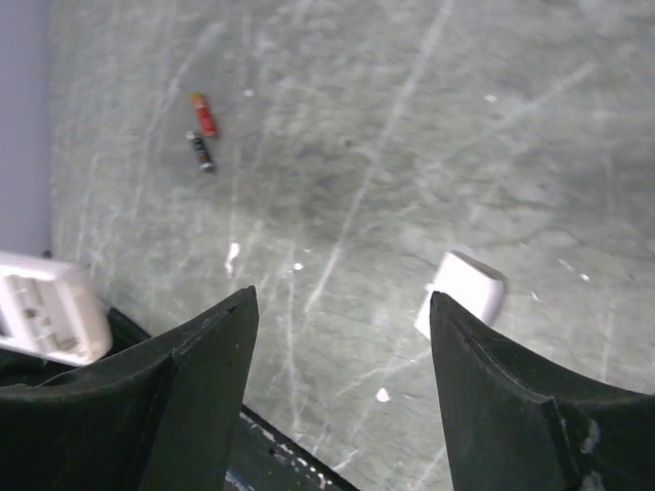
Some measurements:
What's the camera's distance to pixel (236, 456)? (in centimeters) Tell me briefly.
Estimated at 39.4cm.
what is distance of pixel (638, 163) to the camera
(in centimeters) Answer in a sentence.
I'd say 17.1cm.
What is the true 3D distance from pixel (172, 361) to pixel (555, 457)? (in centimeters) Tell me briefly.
6.7cm or so.
